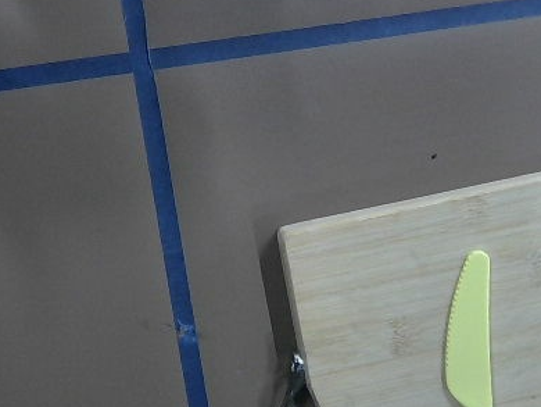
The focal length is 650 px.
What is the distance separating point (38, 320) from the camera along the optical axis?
313mm

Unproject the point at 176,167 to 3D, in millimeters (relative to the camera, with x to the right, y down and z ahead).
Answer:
(-45, -18, 312)

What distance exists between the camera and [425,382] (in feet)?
1.074

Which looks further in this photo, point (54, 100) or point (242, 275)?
point (242, 275)

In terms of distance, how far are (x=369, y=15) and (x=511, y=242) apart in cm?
13.2

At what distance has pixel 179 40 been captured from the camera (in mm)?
306

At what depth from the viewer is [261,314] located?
32.6cm

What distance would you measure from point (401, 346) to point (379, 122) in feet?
0.366

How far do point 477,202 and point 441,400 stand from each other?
0.333 ft

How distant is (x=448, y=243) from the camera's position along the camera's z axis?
320 mm

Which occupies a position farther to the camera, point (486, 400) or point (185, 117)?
point (486, 400)

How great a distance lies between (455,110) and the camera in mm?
325

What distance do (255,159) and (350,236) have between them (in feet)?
0.195

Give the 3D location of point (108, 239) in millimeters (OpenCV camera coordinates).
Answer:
(-78, 17, 312)

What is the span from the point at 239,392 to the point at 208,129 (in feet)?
0.436

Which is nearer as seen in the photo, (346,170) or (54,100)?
(54,100)

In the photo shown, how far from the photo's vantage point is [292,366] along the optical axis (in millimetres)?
325

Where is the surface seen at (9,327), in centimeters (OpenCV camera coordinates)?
(-12.6, 6.0, 31.1)

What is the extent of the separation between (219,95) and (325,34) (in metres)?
0.060

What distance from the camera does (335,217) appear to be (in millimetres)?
320

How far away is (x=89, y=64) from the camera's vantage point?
302 millimetres
